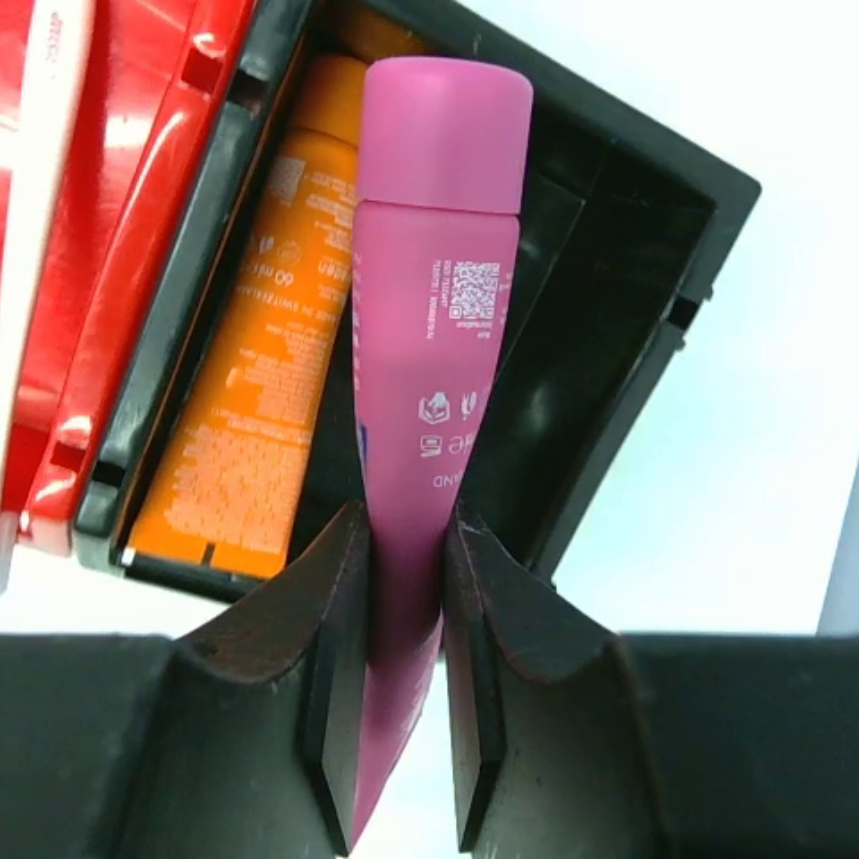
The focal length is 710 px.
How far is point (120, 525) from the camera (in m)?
0.171
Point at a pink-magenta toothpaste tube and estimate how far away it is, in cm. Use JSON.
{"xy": [444, 138], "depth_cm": 10.6}
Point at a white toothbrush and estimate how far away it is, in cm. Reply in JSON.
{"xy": [58, 43], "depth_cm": 18.3}
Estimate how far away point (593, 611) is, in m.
0.294
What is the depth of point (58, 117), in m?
0.185
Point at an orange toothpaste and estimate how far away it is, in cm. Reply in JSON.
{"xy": [221, 501], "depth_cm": 20.5}
